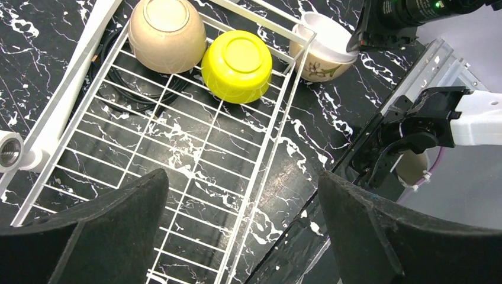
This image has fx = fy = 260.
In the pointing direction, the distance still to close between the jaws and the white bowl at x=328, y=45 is 28.7 centimeters.
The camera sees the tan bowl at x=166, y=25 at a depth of 33.2 centimeters.
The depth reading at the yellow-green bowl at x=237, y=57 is 36.0 centimeters.
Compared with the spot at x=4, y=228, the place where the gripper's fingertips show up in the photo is higher.
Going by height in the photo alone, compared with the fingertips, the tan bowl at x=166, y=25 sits higher.
